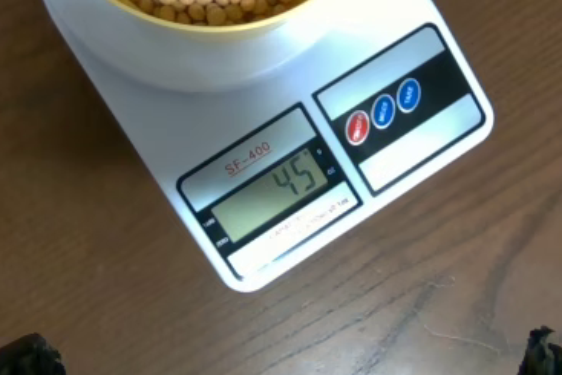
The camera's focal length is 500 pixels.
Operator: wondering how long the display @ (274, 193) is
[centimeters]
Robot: 5.1 centimeters
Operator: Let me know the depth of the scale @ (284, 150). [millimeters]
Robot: 225 millimeters
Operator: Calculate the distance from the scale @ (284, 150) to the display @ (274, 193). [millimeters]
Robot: 20 millimeters
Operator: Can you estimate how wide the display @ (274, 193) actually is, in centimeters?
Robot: 1.7 centimeters
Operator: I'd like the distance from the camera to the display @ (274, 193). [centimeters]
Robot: 22.6 centimeters
